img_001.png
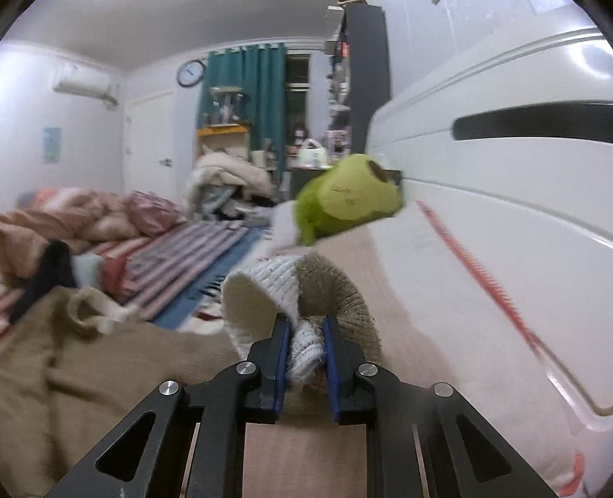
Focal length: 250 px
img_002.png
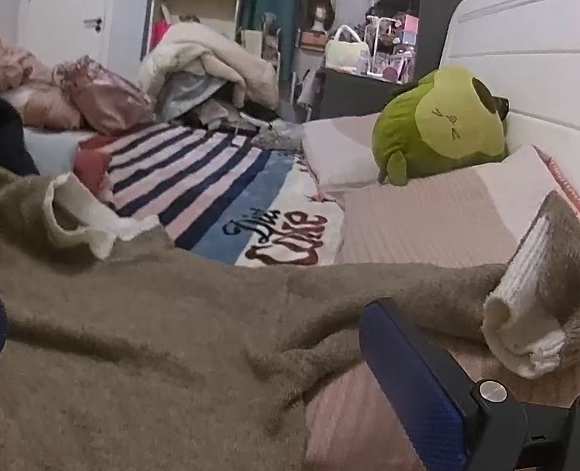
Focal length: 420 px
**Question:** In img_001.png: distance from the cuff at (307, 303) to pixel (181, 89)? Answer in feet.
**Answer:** 12.0

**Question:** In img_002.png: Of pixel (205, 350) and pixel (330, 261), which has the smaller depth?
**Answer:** pixel (205, 350)

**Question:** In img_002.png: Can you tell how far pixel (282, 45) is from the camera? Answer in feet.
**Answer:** 9.1

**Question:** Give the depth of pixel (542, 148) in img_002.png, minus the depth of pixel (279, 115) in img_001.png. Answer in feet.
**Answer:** -6.3

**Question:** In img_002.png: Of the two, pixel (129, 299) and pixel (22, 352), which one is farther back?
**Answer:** pixel (129, 299)

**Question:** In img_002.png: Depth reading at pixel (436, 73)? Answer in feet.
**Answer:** 2.7

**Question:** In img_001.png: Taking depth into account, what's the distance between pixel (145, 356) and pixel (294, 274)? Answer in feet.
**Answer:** 1.1

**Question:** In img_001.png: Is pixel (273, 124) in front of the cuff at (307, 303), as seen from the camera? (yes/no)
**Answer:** No

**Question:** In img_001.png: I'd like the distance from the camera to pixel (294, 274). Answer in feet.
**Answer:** 0.4

